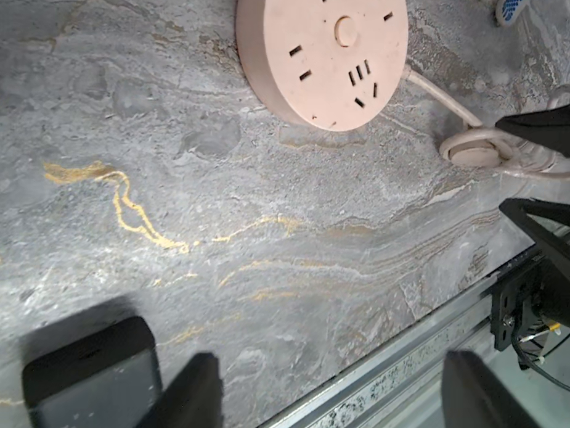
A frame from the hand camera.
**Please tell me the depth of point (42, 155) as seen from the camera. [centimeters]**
17.8 cm

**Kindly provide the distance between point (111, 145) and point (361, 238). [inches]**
6.6 in

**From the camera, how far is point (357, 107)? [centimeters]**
21.8 cm

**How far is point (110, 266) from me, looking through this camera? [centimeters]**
20.6 cm

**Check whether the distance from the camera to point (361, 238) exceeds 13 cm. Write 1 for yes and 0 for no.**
1

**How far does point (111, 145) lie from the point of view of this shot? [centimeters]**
19.0 cm

